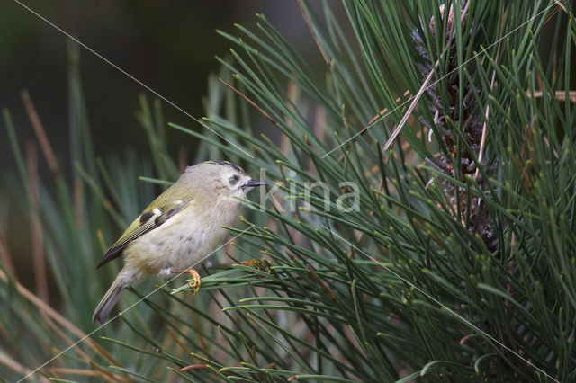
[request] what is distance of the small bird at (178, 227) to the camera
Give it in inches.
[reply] 15.1 inches
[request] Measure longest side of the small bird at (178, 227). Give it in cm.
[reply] 8.5 centimetres
